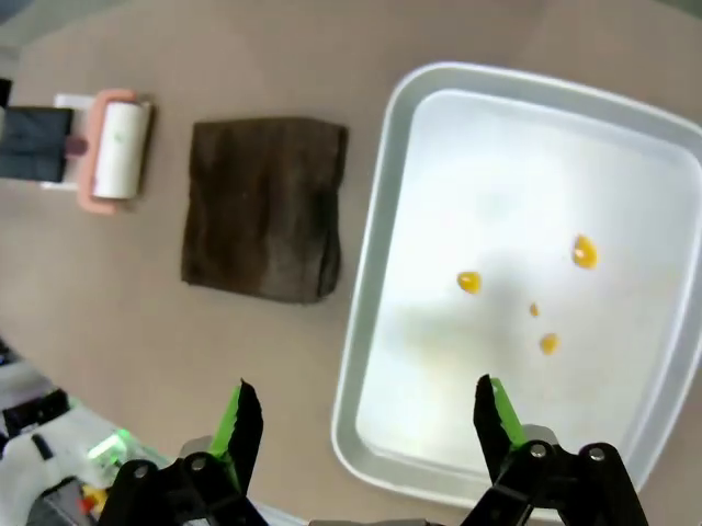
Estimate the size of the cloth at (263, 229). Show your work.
True size ~ 16.3 cm
Edges: (258, 296), (272, 119)
Size in the image = sqrt((272 - 258)**2 + (296 - 119)**2) = 178 px
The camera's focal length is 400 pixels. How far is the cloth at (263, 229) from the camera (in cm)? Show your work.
Distance from the camera = focal length * true size / size in the image = 400 * 16.3 / 178 = 36.6 cm
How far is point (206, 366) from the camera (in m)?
0.403
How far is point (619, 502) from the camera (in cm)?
6.6
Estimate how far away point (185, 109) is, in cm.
38.4
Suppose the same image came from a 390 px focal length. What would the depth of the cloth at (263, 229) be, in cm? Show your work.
Distance from the camera = focal length * true size / size in the image = 390 * 16.3 / 178 = 35.7 cm
